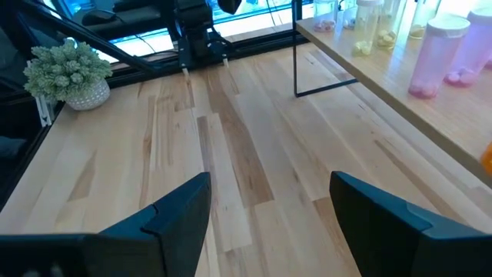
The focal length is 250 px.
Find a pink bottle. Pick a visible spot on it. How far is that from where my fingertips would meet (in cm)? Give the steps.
Where the fingertips would meet: pixel (275, 182), depth: about 10.9 cm
Pink bottle: pixel (447, 30), depth: about 18.3 cm
Ahead = object depth - fingertip depth = 18.3 - 10.9 = 7.4 cm
Right of the fingertips: about 13.5 cm
Down from the fingertips: about -10.0 cm
Total distance = sqrt(ahead^2 + right^2 + down^2) = sqrt(7.4^2 + 13.5^2 + (-10.0)^2) = 18.4 cm
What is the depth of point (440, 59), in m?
0.199
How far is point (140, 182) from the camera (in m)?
0.386
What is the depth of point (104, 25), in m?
0.858
